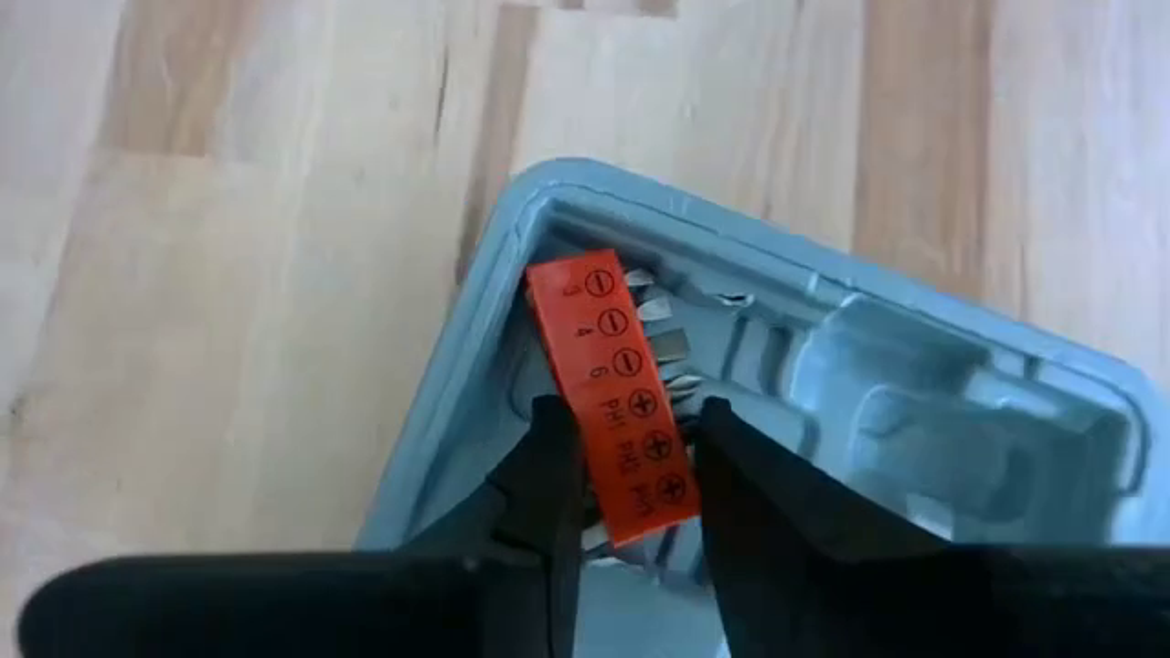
camera depth of the small orange rectangular bit holder near 615,395:
9.9 cm
breadth of the small orange rectangular bit holder near 615,395:
1.6 cm
physical length of the small orange rectangular bit holder near 615,395:
4.8 cm
